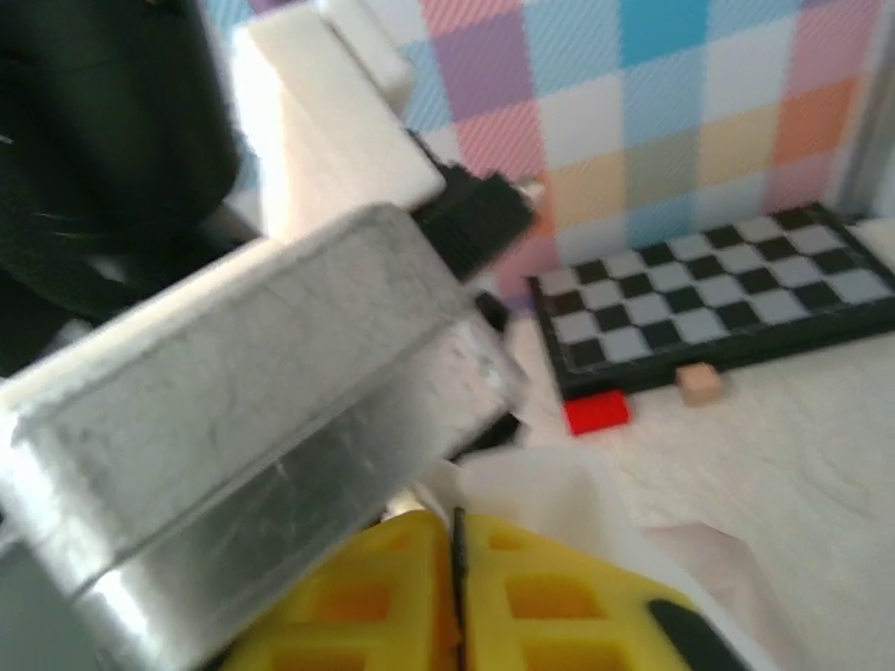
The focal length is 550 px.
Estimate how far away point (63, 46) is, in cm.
8.9
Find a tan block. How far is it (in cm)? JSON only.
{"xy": [697, 382], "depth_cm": 54.2}
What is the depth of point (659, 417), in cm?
56.1
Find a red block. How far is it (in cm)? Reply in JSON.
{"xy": [597, 410], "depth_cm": 57.1}
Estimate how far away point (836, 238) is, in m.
0.600
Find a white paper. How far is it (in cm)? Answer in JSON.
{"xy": [560, 491], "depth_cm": 10.7}
